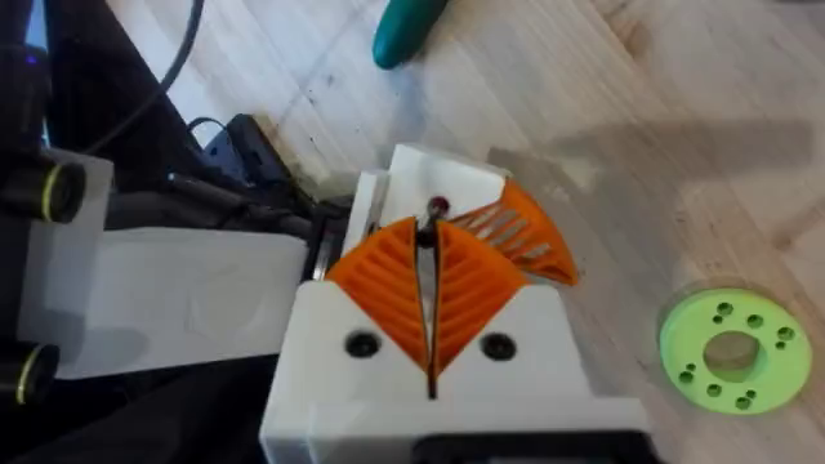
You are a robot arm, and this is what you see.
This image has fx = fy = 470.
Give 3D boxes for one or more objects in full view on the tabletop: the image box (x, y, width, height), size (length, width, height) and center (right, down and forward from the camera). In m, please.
- green round disc: [660, 289, 152, 126]; [0.088, 0.087, 0.020]; [0.224, 0.082, 0.331] m

